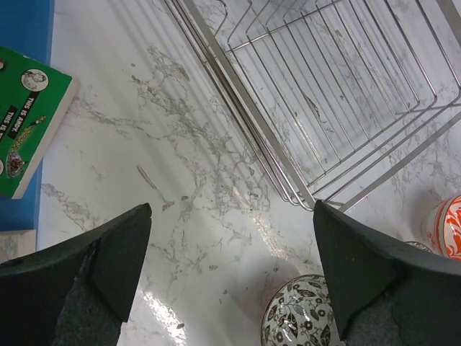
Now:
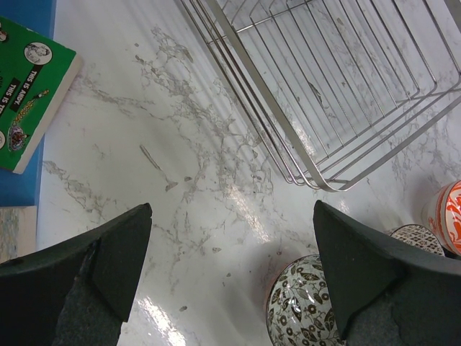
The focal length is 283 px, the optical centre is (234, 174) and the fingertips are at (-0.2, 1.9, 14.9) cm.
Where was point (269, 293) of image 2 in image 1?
[265, 310]
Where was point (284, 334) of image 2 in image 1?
out of view
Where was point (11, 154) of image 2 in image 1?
[9, 181]
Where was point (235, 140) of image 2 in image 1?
[232, 158]
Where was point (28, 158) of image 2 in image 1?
[26, 183]
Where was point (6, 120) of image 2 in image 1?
[4, 148]
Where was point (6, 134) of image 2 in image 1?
[5, 161]
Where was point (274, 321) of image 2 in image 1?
[270, 338]
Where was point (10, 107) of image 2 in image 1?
[8, 134]
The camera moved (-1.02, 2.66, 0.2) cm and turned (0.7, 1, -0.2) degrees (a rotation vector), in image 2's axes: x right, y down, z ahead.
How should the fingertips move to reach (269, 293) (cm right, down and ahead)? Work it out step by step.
In image 1: (265, 310)
Lens distortion: small
Without the rotation = (265, 310) rotated by (-0.7, -1, 0.2) degrees = (260, 314)
Parallax in y = 314 - 293 = 21 px
Pixels from centre = 314 - 174 = 140 px
Depth = (focal length * move down - pixels from centre * move ahead) / parallax = (283 * 2.66 - 140 * 0.2) / 21 = (752.78 - 28) / 21 = 724.78 / 21 = 34.5 cm
Right of the camera = (x - centre x) * depth / focal length = (269 - 234) * 34.5 / 283 = 4.3 cm
Down from the camera = (y - centre y) * depth / focal length = (293 - 174) * 34.5 / 283 = 14.5 cm
From the fingertips = (right, down, depth) - fingertips = (4.3, 14.5, 34.5) - (-0.2, 1.9, 14.9) = (4.5, 12.6, 19.6) cm
Between the fingers? no
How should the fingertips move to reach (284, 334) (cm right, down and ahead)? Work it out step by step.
In image 1: out of view, so can't triangulate
Depth: about 32.2 cm
Right of the camera: about 5.7 cm
Down from the camera: about 18.5 cm
From the fingertips = (right, down, depth) - fingertips = (5.7, 18.5, 32.2) - (-0.2, 1.9, 14.9) = (5.9, 16.6, 17.3) cm
Between the fingers? no
